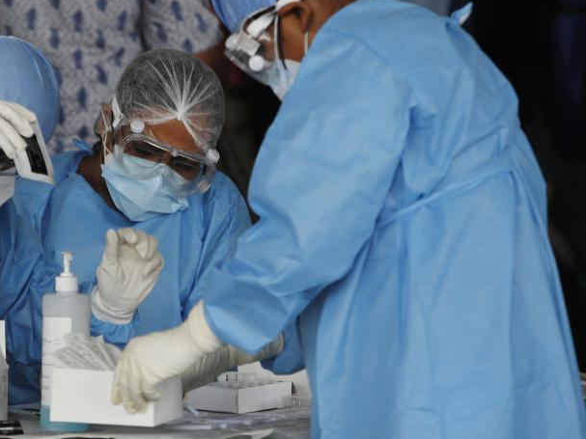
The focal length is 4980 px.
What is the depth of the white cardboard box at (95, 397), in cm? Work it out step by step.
Endpoints: (50, 394), (183, 403)
Physical span ~ 15.3 cm
Apparent span = sqrt((183 - 50)**2 + (403 - 394)**2) = 133 px
Depth = focal length * physical span / apparent span = 4980 * 15.3 / 133 = 572.9 cm
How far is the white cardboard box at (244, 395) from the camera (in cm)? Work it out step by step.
Endpoints: (185, 396), (292, 398)
Physical span ~ 12.9 cm
Apparent span = sqrt((292 - 185)**2 + (398 - 396)**2) = 107 px
Depth = focal length * physical span / apparent span = 4980 * 12.9 / 107 = 600.4 cm
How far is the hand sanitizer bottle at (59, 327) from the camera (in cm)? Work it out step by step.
Endpoints: (68, 251), (63, 431)
Physical span ~ 21.0 cm
Apparent span = sqrt((68 - 63)**2 + (431 - 251)**2) = 180 px
Depth = focal length * physical span / apparent span = 4980 * 21.0 / 180 = 581.0 cm
